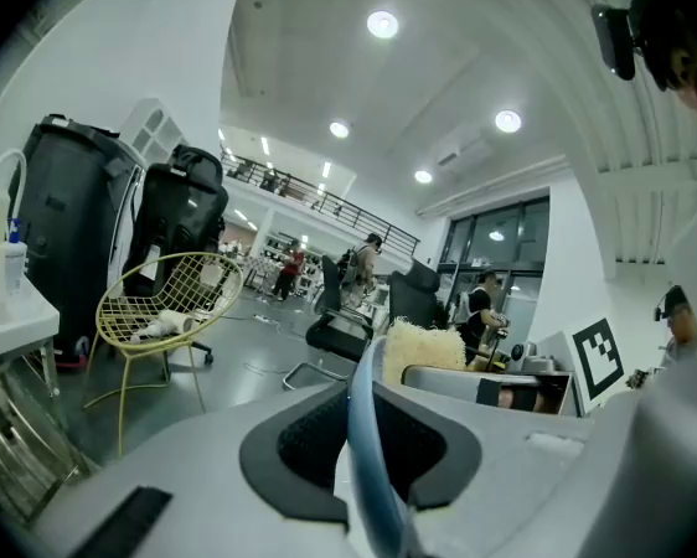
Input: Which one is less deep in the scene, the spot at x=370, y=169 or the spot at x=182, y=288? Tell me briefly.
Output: The spot at x=182, y=288 is nearer.
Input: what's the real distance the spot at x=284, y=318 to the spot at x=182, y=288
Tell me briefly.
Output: Estimated: 2.35 metres.
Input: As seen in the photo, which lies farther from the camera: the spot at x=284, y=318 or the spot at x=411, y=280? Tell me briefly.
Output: I think the spot at x=284, y=318.
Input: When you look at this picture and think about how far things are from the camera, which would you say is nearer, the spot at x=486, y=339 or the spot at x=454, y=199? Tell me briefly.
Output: The spot at x=486, y=339, by the look of it.
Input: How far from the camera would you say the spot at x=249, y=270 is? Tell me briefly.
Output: Close to 4.55 metres.
